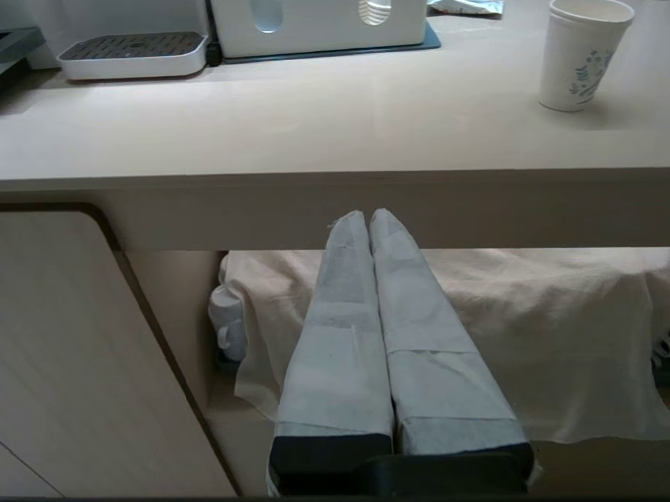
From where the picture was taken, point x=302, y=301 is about 76.6 cm away.
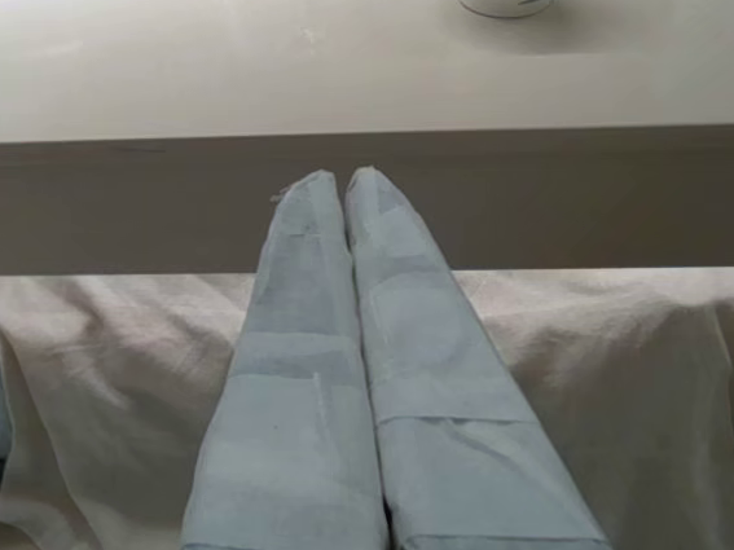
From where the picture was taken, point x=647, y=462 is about 74.2 cm away.
